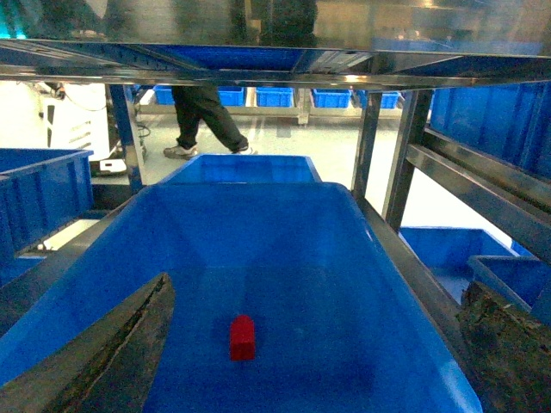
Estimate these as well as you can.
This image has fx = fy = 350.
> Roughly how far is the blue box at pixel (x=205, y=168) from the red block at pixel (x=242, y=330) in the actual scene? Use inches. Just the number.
26.3
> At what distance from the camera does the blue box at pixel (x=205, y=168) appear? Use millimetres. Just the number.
1029
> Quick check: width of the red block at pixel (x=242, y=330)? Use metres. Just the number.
0.031
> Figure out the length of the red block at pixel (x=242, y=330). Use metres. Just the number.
0.057
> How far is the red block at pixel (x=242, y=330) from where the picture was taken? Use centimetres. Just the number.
45.4
